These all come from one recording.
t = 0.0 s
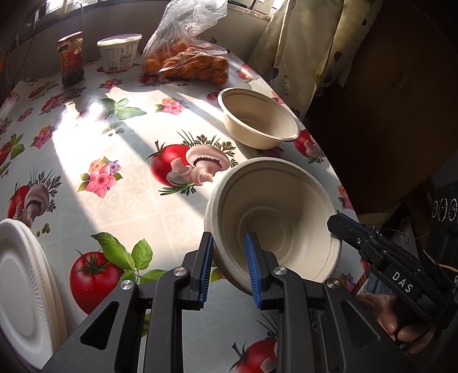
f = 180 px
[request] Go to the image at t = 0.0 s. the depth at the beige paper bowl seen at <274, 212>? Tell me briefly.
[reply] Looks like 18.7 cm.
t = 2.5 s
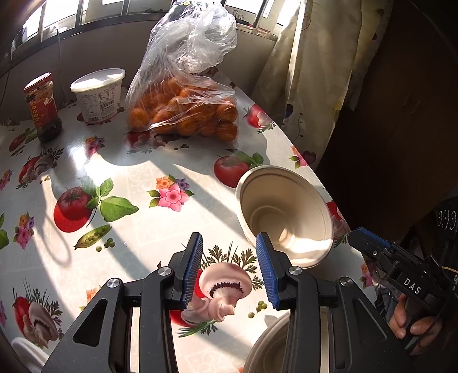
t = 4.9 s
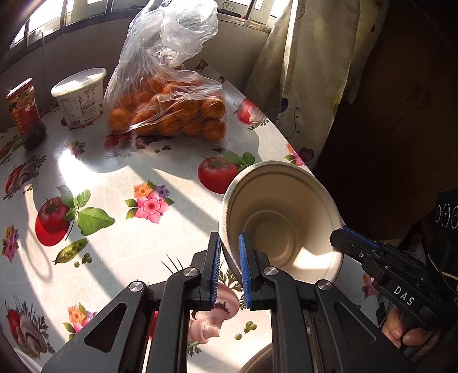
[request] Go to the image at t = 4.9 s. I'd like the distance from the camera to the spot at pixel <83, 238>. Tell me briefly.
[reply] The spot at pixel <83, 238> sits about 14.2 cm away.
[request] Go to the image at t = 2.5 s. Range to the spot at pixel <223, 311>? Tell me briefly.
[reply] I'd say 15.2 cm.
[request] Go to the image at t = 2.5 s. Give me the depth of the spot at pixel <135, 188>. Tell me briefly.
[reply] 20.7 cm or so.
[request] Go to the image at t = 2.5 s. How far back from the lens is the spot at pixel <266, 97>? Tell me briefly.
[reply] It's about 56.3 cm away.
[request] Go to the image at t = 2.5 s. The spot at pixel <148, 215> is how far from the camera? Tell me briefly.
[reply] 19.3 cm from the camera.
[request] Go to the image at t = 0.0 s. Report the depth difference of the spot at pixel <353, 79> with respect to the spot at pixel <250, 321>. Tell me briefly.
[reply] The spot at pixel <353, 79> is farther by 45.5 cm.
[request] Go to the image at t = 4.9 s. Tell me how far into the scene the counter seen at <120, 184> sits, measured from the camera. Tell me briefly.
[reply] Around 19.2 cm.
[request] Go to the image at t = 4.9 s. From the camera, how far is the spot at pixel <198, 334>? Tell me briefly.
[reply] 12.5 cm or so.
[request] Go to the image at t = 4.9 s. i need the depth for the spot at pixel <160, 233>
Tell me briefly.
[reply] Roughly 17.4 cm from the viewpoint.
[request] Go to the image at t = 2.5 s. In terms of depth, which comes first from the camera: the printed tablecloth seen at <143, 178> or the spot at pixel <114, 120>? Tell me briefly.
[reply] The printed tablecloth seen at <143, 178> is nearer.
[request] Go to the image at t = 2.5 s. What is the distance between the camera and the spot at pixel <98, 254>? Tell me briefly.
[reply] Close to 14.7 cm.
